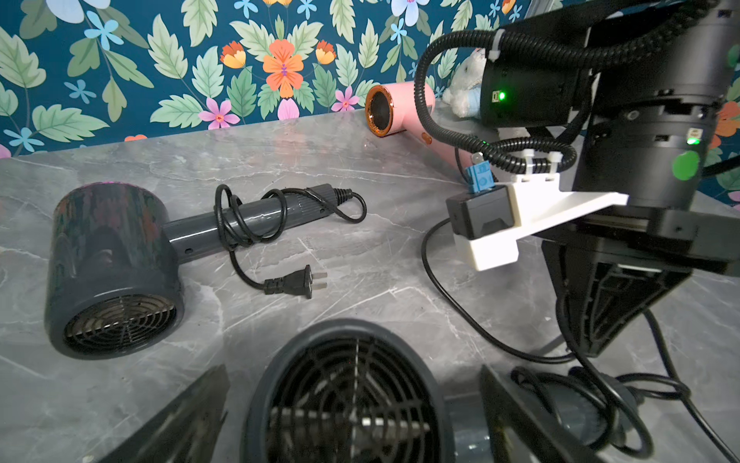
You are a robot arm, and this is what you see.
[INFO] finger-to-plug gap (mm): 146
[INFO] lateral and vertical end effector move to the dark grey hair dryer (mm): 162 left, 0 up
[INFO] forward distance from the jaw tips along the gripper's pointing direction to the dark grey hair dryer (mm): 91
